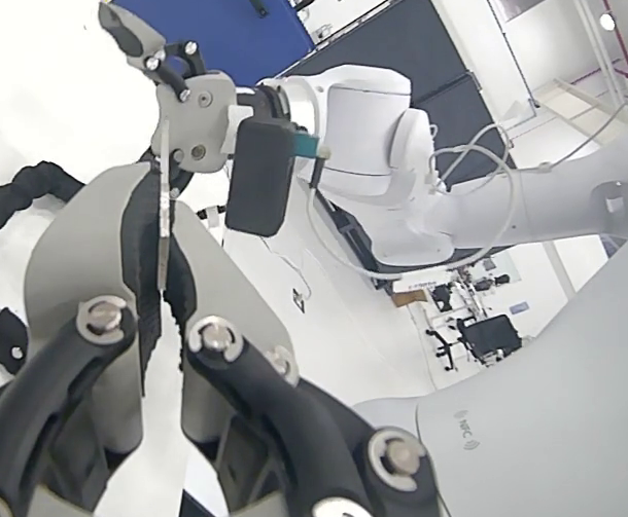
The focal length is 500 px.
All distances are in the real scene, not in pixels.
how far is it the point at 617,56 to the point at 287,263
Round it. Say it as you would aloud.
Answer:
Five hundred thirty-seven centimetres
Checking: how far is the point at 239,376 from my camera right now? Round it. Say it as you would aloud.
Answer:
Eight centimetres
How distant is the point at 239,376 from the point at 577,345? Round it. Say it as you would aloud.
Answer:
Forty-five centimetres
